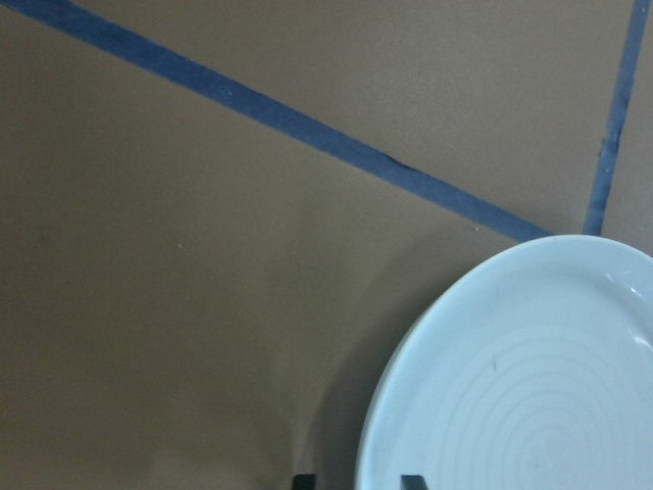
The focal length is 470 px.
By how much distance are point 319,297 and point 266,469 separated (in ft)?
0.20

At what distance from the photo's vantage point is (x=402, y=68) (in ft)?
0.59

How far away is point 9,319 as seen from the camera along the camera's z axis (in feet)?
0.45

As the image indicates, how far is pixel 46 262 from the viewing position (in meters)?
0.14

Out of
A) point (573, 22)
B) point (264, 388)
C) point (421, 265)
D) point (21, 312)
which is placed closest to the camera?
point (21, 312)

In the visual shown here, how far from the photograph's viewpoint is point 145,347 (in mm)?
147

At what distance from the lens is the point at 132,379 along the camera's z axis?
146mm

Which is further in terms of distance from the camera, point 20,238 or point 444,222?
point 444,222

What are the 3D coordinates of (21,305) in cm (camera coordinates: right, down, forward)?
(-8.8, 1.7, 13.7)

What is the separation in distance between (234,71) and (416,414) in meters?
0.14

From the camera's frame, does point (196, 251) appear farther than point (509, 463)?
No

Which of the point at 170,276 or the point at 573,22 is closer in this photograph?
the point at 170,276

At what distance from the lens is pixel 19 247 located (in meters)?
0.14

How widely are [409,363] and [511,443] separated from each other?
61mm

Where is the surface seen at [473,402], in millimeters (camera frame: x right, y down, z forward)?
(56, 59, 181)

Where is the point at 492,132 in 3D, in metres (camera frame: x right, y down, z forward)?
(0.067, -0.047, 0.193)

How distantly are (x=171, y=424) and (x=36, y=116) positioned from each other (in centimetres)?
10.2

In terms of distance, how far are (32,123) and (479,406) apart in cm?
18.0

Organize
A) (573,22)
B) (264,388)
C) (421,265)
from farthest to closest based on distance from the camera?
(573,22)
(421,265)
(264,388)

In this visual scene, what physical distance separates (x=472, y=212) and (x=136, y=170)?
0.12 m

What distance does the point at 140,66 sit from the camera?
151 mm

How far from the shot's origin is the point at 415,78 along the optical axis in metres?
0.18

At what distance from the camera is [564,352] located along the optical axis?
19.6cm
